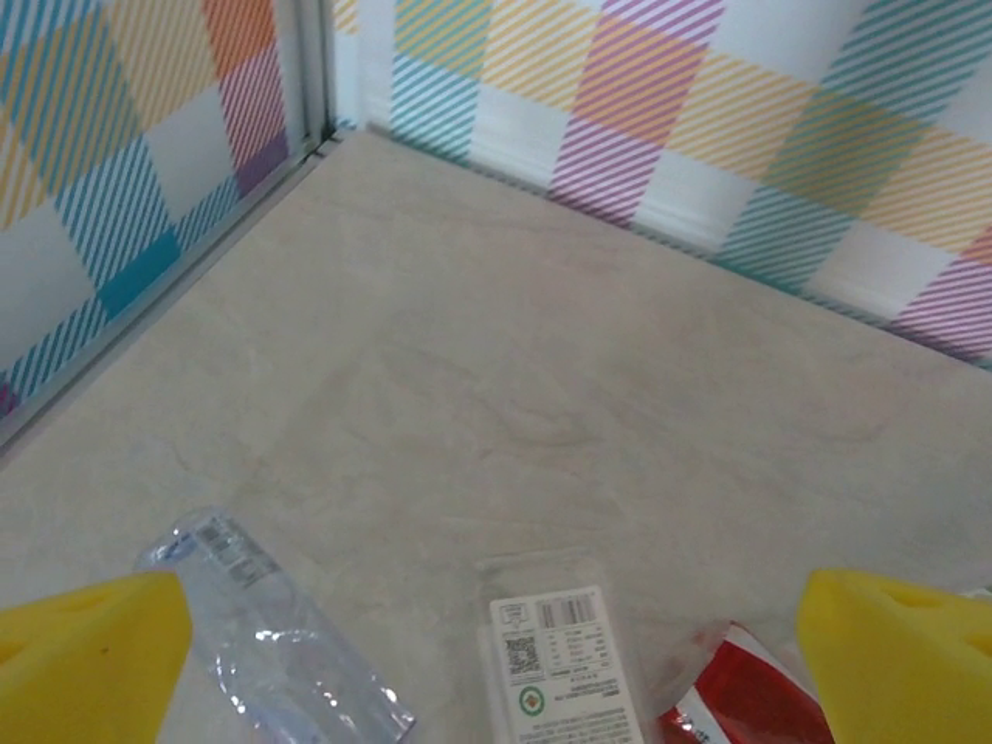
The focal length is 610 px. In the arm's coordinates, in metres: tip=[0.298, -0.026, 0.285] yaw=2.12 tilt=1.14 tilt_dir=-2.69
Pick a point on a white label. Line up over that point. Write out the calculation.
White label: at (561, 679)
Going straight down, the gripper lands: below the image
Offset right in the image ≈ 0.077 m
Offset up in the image ≈ 0.035 m
Image right, in the arm's axes = (cos(yaw), sin(yaw)) = (cos(2.12), sin(2.12)) = (-0.522, 0.853)
Image up, in the arm's axes = (-sin(yaw), cos(yaw)) = (-0.853, -0.522)
Move = offset right * image right + offset up * image up = 0.077 * (-0.522, 0.853) + 0.035 * (-0.853, -0.522) = (-0.070, 0.047) m
Target = tip + move = (0.298, -0.026) + (-0.070, 0.047) = (0.228, 0.021) m
Distance to move = sqrt((-0.070)^2 + 0.047^2) = 0.084 m
Lined up before the move (within 0.02 m)? 0.084 >= 0.02, so no
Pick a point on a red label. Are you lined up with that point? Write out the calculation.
Red label: at (744, 699)
Going straight down, the gripper lands: below the image
Offset right in the image ≈ 0.161 m
Offset up in the image ≈ 0.025 m
Image right, in the arm's axes = (cos(yaw), sin(yaw)) = (cos(2.12), sin(2.12)) = (-0.522, 0.853)
Image up, in the arm's axes = (-sin(yaw), cos(yaw)) = (-0.853, -0.522)
Move = offset right * image right + offset up * image up = 0.161 * (-0.522, 0.853) + 0.025 * (-0.853, -0.522) = (-0.105, 0.124) m
Target = tip + move = (0.298, -0.026) + (-0.105, 0.124) = (0.193, 0.098) m
Distance to move = sqrt((-0.105)^2 + 0.124^2) = 0.162 m
Lined up (within 0.02 m)? 0.162 >= 0.02, so no
